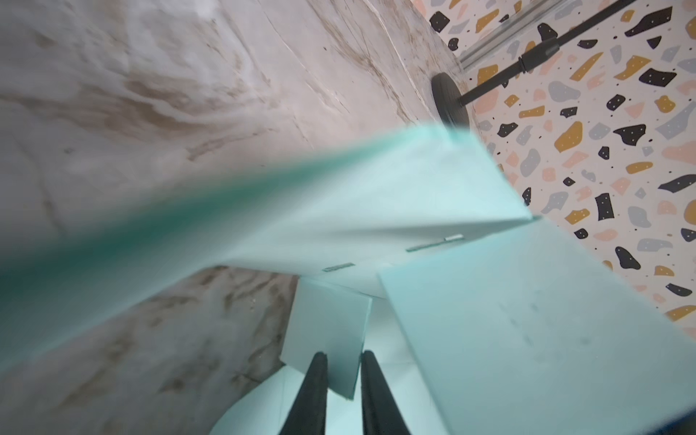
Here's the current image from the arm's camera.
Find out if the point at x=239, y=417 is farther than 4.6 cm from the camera yes
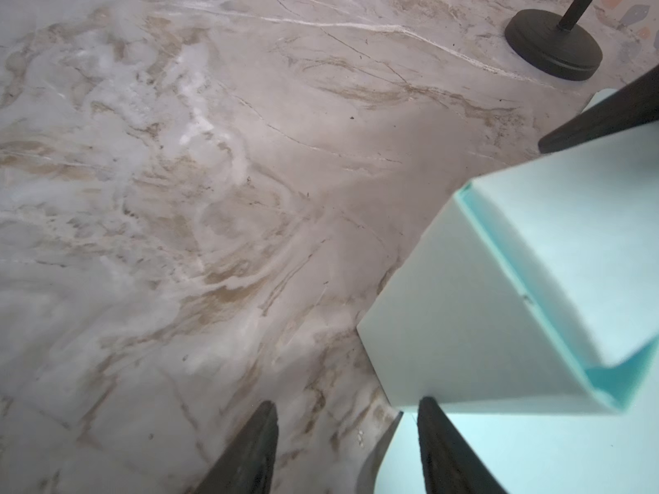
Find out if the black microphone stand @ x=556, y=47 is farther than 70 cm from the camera no
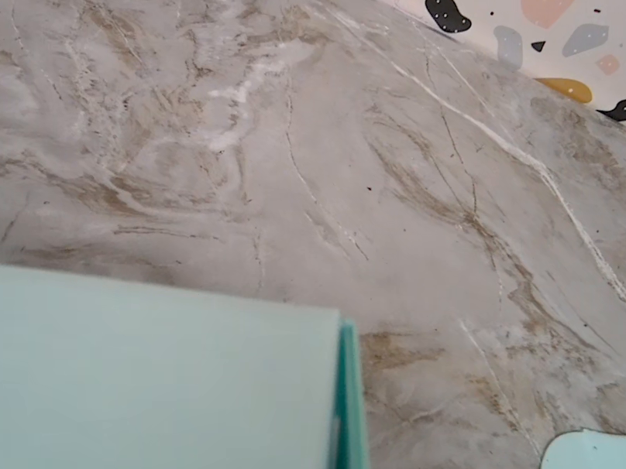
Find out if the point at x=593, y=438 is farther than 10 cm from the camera yes
